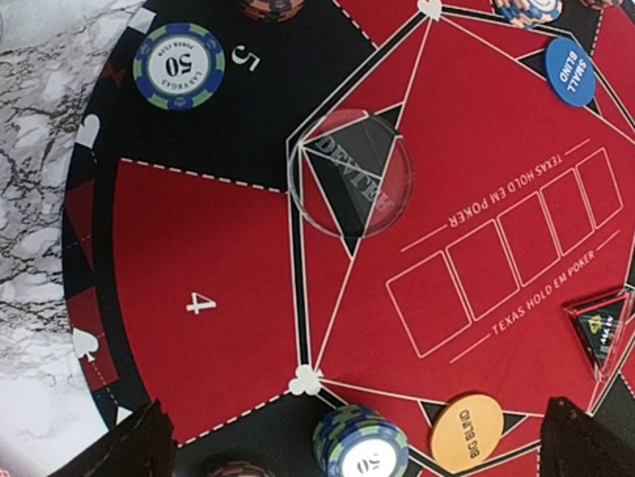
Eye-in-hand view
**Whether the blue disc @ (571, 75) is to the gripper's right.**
Yes.

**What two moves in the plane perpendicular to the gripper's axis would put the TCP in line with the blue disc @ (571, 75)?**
Right 14.4 cm; up 5.4 cm.

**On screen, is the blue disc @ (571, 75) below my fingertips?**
No.

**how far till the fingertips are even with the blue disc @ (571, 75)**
Roughly 20.9 cm.

